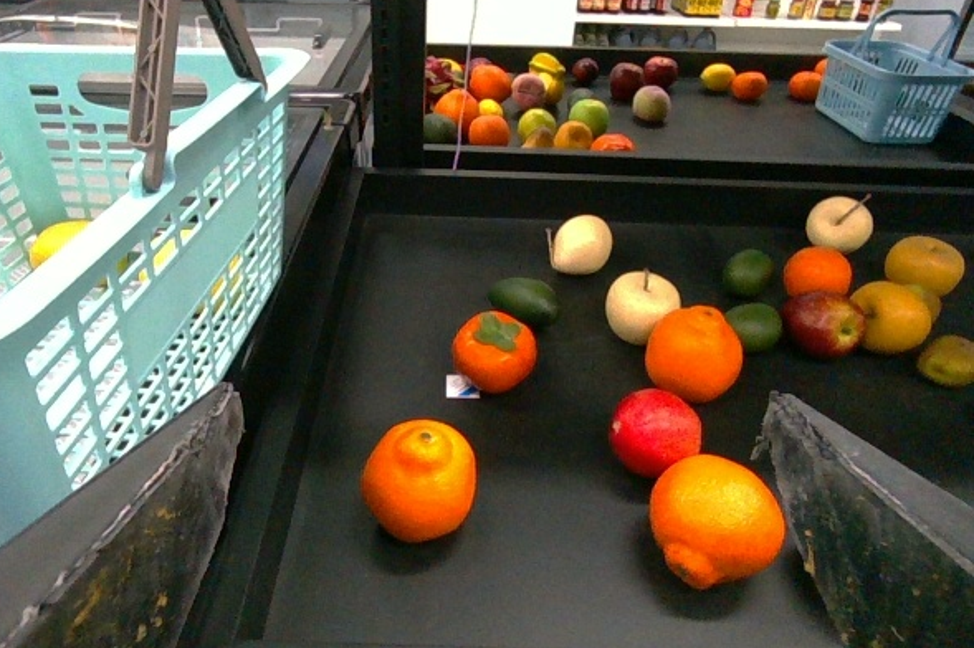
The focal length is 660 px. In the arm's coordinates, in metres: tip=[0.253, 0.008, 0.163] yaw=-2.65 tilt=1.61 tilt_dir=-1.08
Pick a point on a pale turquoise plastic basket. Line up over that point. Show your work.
Pale turquoise plastic basket: pixel (98, 331)
Going straight down, the gripper lands: below the picture
Error right in the picture ≈ -0.154 m
Error up in the picture ≈ 0.161 m
Picture right, in the arm's axes = (cos(yaw), sin(yaw)) = (cos(-2.65), sin(-2.65)) = (-0.882, -0.472)
Picture up, in the arm's axes = (-sin(yaw), cos(yaw)) = (0.472, -0.882)
Move = error right × picture right + error up × picture up = -0.154 × (-0.882, -0.472) + 0.161 × (0.472, -0.882) = (0.212, -0.069) m
New position = tip + move = (0.253, 0.008) + (0.212, -0.069) = (0.465, -0.061) m
Distance to move = √(0.212² + (-0.069)²) = 0.223 m
Lined up before the move (within 0.02 m)? 0.223 ≥ 0.02, so no
